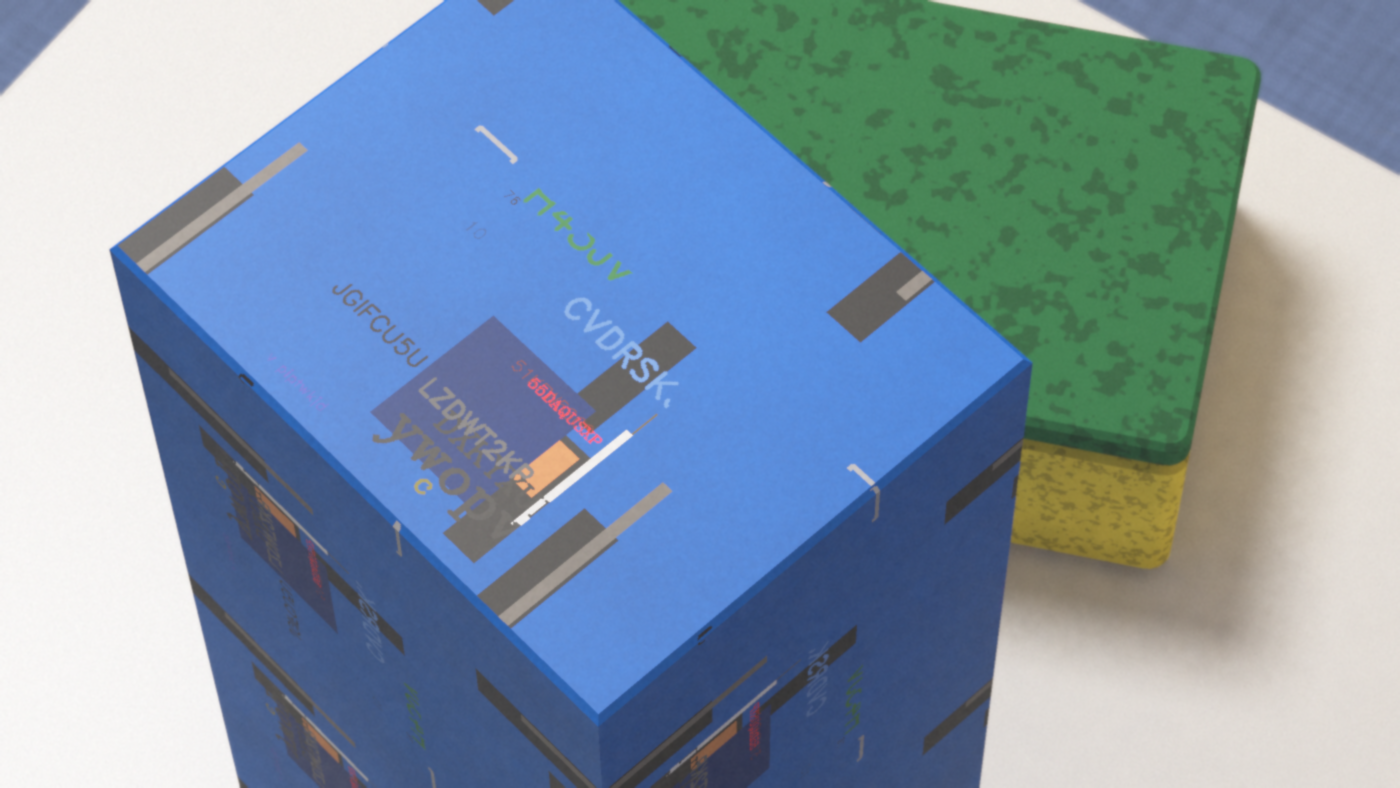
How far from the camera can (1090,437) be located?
604 mm

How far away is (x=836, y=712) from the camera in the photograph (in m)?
0.49

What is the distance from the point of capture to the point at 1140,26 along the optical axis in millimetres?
1761

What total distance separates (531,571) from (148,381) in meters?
0.07

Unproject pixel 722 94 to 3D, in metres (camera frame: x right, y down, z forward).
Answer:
(0.003, -0.035, 0.478)

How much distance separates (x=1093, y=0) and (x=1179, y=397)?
117.9cm

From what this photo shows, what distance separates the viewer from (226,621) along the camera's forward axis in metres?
0.54

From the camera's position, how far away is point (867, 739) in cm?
50.7

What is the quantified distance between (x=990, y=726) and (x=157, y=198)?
0.17 meters

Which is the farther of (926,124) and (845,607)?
(926,124)

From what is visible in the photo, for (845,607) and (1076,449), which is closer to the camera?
(845,607)

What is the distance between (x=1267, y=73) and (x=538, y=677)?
4.402 feet

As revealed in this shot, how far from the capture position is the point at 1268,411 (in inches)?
25.61

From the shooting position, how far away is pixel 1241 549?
2.092 ft

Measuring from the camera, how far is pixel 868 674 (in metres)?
0.49

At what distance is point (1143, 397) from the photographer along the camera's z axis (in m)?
0.61

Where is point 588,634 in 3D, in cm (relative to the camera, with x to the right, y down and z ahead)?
(-1.2, 2.6, 44.2)

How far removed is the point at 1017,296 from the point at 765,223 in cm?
15.2

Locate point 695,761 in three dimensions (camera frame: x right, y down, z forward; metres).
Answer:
(-0.001, 0.042, 0.467)

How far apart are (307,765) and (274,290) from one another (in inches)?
4.22
